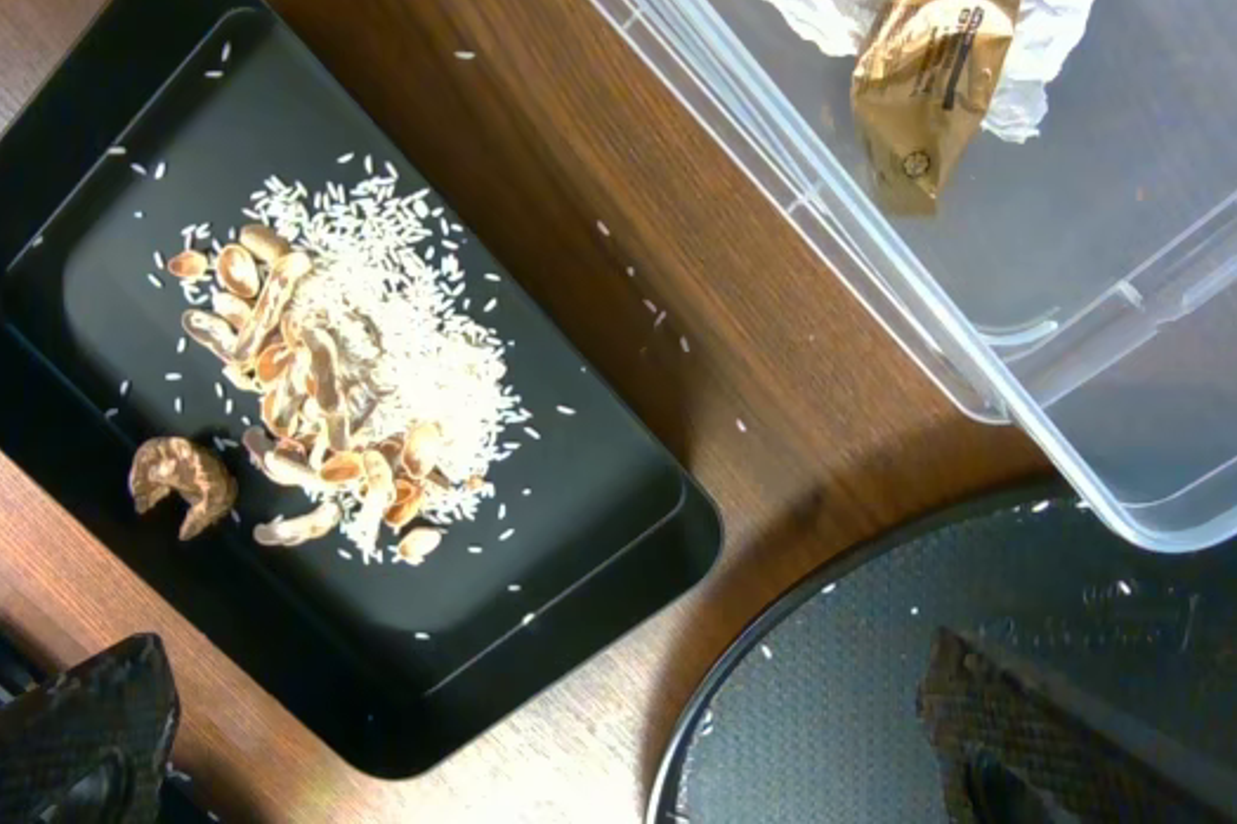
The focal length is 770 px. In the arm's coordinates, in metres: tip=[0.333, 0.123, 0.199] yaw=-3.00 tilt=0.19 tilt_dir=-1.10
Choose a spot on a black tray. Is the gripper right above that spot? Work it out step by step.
Black tray: at (29, 317)
Where the gripper would land: (587, 339)
Offset right in the image ~ -0.224 m
Offset up in the image ~ 0.004 m
Image right, in the arm's axes = (cos(yaw), sin(yaw)) = (cos(-3.00), sin(-3.00)) = (-0.990, -0.141)
Image up, in the arm's axes = (-sin(yaw), cos(yaw)) = (0.141, -0.990)
Move = offset right * image right + offset up * image up = -0.224 * (-0.990, -0.141) + 0.004 * (0.141, -0.990) = (0.222, 0.028) m
Goal = tip + move = (0.333, 0.123) + (0.222, 0.028) = (0.555, 0.151) m
Distance to move = sqrt(0.222**2 + 0.028**2) = 0.224 m
Lined up (within 0.02 m)? 0.224 >= 0.02, so no
